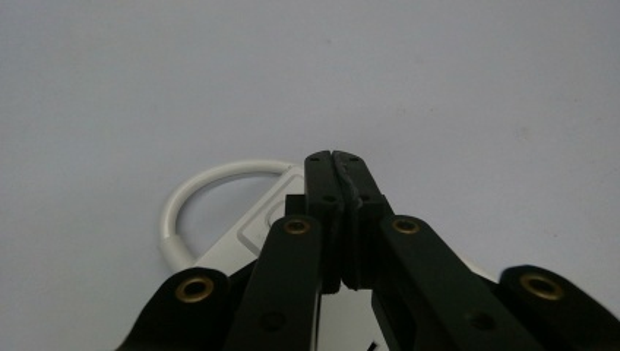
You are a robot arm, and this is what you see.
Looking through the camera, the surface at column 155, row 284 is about 0.139 m away.
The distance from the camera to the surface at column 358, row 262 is 0.079 m.
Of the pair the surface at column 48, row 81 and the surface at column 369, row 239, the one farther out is the surface at column 48, row 81.
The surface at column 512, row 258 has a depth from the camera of 0.158 m.
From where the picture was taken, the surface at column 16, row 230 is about 0.145 m away.
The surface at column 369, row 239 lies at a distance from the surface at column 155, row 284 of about 0.107 m.
